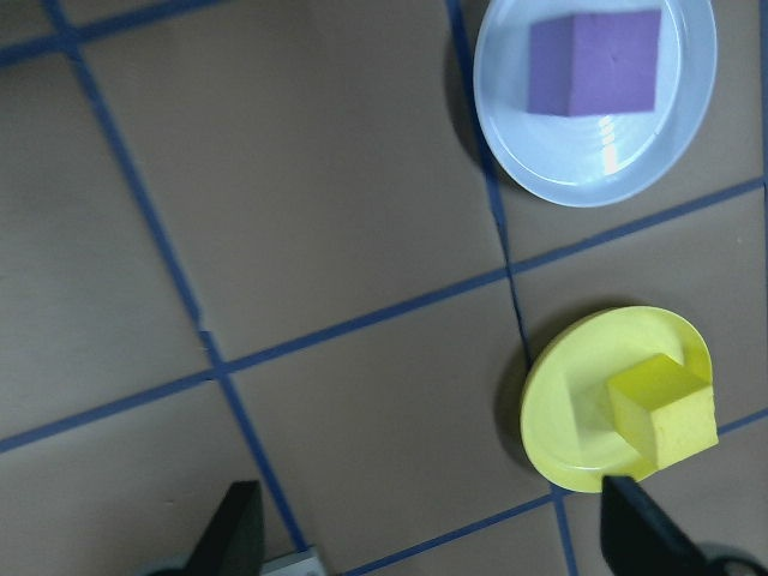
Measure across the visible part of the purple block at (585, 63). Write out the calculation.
Physical size ≈ 8.1 cm
Edges: (529, 67), (656, 60)
Size in pixels = √((656 - 529)² + (67 - 60)²) = 127 px
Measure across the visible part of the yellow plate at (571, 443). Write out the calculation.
Physical size ≈ 18.2 cm
Edges: (554, 483), (662, 309)
Size in pixels = √((662 - 554)² + (483 - 309)²) = 205 px
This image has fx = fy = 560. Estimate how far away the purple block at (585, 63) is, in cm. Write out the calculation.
Depth = focal length · physical size / size in pixels = 560 · 8.1 / 127 = 35.7 cm
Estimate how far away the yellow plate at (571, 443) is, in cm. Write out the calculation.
Depth = focal length · physical size / size in pixels = 560 · 18.2 / 205 = 49.7 cm
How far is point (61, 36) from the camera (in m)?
0.336
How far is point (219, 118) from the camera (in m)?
0.369
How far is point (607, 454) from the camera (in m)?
0.516
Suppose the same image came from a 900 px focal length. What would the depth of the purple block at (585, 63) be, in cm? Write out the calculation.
Depth = focal length · physical size / size in pixels = 900 · 8.1 / 127 = 57.4 cm
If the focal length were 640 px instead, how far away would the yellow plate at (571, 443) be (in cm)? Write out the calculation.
Depth = focal length · physical size / size in pixels = 640 · 18.2 / 205 = 56.8 cm
